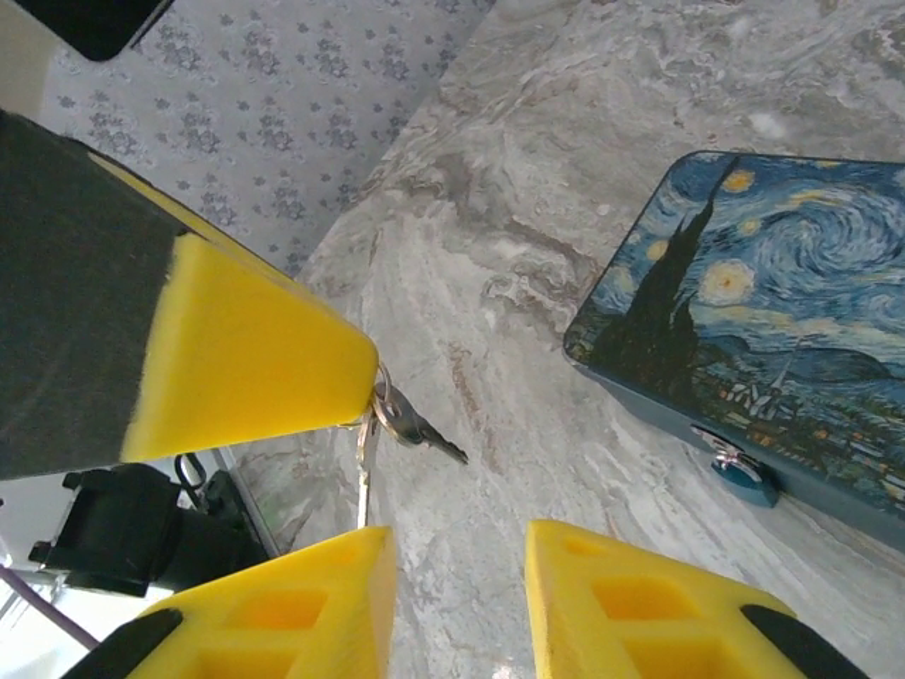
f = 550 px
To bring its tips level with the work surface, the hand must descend 0.211 metres.
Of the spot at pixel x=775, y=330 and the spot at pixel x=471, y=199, the spot at pixel x=775, y=330 is higher.
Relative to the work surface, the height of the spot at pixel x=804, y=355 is 0.075 metres.
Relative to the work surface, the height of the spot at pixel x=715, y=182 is 0.075 metres.
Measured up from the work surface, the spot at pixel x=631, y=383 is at 0.074 metres.
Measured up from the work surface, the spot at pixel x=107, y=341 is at 0.267 metres.
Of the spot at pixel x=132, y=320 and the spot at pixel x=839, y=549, the spot at pixel x=839, y=549 is lower.
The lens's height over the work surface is 0.289 metres.
